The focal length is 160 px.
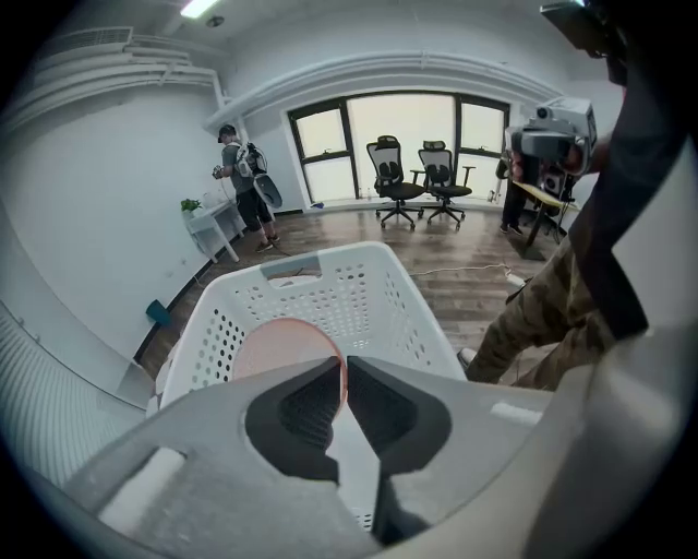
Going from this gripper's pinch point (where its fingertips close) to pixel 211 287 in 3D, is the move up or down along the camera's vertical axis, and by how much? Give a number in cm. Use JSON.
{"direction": "up", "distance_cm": 4.2}

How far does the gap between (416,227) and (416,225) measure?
0.226ft

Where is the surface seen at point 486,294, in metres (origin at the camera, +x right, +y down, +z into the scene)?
(1.185, 0.117, 1.098)

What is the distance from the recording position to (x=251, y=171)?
4.826ft

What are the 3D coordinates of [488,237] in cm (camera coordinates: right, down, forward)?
(180.4, -53.0, 162.2)

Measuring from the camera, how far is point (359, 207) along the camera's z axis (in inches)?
104.02

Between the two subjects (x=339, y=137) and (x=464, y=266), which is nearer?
(x=464, y=266)

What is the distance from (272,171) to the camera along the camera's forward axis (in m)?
2.444

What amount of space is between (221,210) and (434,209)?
3.022 meters

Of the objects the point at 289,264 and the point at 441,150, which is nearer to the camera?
the point at 289,264

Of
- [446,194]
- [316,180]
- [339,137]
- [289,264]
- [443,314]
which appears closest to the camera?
[289,264]

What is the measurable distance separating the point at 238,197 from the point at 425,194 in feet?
9.213

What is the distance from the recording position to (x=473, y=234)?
5.607 ft

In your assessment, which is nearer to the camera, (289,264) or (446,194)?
(289,264)

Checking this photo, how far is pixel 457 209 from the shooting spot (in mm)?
2196

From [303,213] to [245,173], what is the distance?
1.526 metres

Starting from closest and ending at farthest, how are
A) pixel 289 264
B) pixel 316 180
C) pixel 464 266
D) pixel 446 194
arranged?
pixel 289 264, pixel 464 266, pixel 446 194, pixel 316 180

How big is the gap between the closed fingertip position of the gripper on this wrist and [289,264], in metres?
0.153

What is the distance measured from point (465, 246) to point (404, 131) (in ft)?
6.464

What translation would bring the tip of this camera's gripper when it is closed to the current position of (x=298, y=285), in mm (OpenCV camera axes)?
(-75, -45, 131)

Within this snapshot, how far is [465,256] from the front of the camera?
57.28 inches

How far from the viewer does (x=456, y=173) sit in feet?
6.931

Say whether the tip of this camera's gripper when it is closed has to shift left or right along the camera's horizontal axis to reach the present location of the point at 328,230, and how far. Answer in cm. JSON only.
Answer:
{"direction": "left", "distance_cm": 20.5}

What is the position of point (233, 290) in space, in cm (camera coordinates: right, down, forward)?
(-17.0, 1.7, 23.0)

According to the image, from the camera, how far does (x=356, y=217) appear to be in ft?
7.922

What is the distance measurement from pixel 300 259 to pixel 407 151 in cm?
296.8

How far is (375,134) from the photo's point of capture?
2.044 meters
